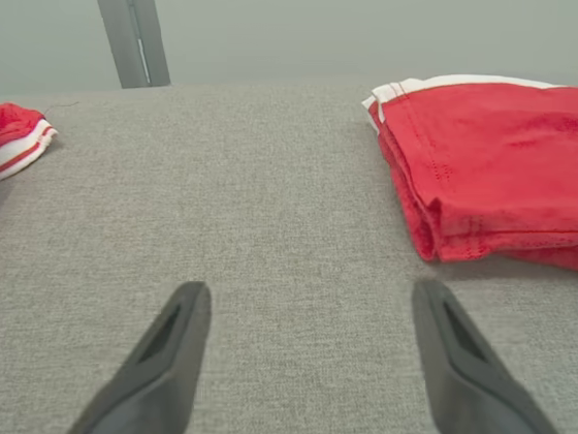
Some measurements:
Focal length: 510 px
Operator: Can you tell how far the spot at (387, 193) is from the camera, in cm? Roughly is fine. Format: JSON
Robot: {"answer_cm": 29}
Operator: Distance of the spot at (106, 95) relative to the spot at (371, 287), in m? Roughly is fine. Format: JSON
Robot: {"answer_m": 0.28}
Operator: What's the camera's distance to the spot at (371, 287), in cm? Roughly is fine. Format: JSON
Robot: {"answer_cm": 23}
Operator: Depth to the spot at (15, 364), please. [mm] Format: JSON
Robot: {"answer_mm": 208}
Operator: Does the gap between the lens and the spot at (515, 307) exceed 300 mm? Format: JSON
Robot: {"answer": false}
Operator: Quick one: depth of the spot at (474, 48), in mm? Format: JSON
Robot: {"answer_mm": 723}
